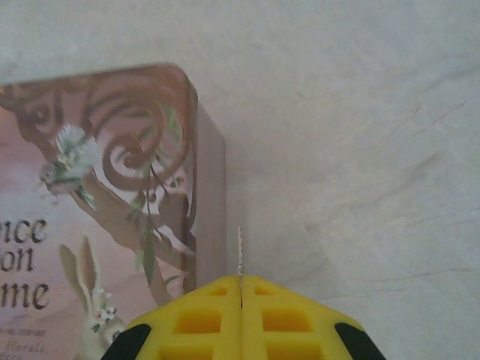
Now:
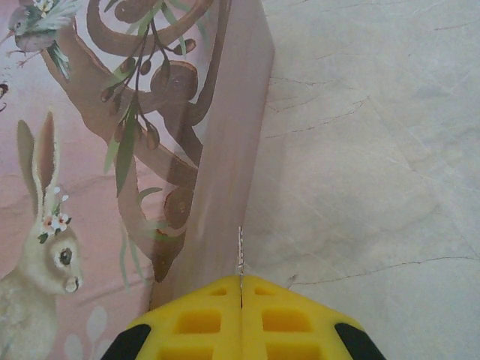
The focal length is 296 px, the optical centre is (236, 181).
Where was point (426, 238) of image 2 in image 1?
[320, 283]
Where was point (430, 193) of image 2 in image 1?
[322, 250]
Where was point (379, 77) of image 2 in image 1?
[286, 166]
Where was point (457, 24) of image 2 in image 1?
[333, 131]
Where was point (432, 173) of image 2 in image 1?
[322, 236]
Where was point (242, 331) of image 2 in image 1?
on the gripper
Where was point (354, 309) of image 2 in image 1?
hidden
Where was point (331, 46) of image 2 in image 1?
[253, 142]
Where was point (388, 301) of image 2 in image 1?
hidden
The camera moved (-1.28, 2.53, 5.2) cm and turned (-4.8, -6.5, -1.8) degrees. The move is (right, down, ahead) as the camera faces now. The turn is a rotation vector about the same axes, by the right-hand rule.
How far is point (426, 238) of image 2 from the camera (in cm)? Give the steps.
In image 1: (320, 283)
Lens distortion: small
Without the rotation = (320, 283) rotated by (4.8, 6.5, 1.8) degrees = (352, 262)
Shift in x = 352 - 426 = -74 px
Pixels from centre = 352 - 236 = 116 px
Depth = (focal length * move right - pixels from centre * move ahead) / shift = (296 * (-1.28) - 116 * 5.2) / (-74) = (-378.88 - 603.2) / (-74) = -982.08 / (-74) = 13.3 cm
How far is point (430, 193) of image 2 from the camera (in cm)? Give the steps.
In image 1: (322, 250)
Lens distortion: small
Without the rotation = (322, 250) rotated by (4.8, 6.5, 1.8) degrees = (356, 230)
Shift in x = 356 - 430 = -74 px
Pixels from centre = 356 - 236 = 120 px
Depth = (focal length * move right - pixels from centre * move ahead) / shift = (296 * (-1.28) - 120 * 5.2) / (-74) = (-378.88 - 624) / (-74) = -1002.88 / (-74) = 13.6 cm
